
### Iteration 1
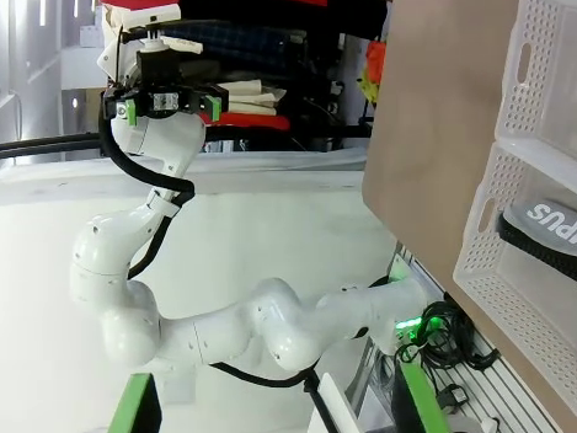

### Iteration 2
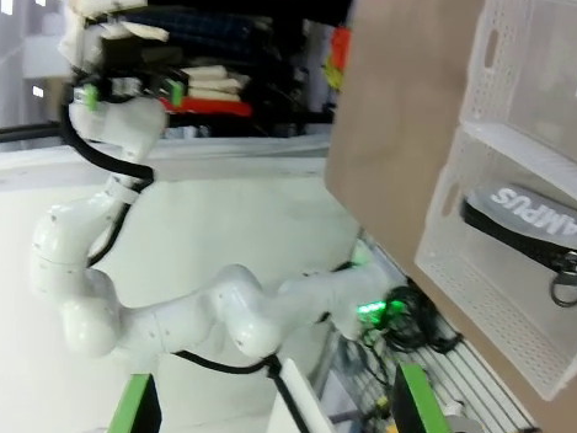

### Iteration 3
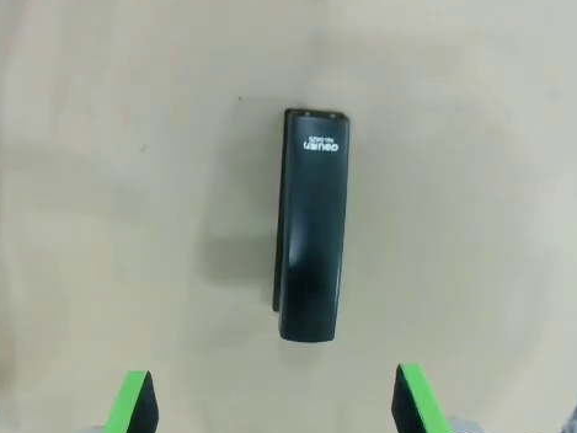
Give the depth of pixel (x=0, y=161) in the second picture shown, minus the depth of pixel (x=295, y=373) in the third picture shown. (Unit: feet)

4.9 feet

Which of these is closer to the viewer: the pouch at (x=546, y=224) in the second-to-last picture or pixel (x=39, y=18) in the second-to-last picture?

The pouch at (x=546, y=224) in the second-to-last picture

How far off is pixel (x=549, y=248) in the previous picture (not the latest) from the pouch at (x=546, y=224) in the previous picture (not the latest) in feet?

0.2 feet

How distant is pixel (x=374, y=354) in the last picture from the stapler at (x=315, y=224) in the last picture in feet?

0.4 feet

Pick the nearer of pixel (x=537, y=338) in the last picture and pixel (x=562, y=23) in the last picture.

Pixel (x=562, y=23) in the last picture

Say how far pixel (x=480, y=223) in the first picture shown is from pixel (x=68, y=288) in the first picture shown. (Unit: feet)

5.8 feet

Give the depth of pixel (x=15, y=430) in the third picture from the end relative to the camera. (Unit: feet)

7.1 feet

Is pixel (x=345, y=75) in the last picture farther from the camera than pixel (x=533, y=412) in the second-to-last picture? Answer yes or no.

No

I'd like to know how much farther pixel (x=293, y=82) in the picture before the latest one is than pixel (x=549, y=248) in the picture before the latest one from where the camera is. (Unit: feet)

8.3 feet

